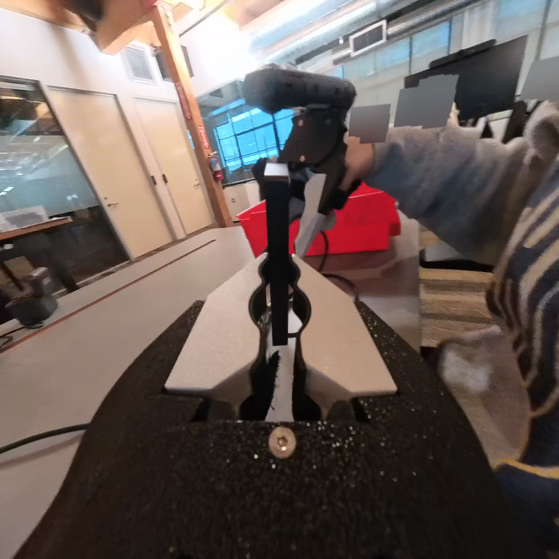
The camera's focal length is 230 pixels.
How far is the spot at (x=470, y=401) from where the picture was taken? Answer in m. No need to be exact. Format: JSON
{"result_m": 0.2}
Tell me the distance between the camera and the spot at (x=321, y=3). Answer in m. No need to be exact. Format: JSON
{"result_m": 3.5}
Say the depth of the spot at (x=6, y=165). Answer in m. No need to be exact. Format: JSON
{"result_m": 2.7}
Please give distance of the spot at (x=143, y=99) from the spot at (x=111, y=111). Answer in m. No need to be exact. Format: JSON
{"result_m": 0.7}
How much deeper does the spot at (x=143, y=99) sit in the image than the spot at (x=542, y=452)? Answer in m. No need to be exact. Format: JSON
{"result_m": 3.9}
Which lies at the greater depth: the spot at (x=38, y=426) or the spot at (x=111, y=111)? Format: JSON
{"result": "spot at (x=111, y=111)"}
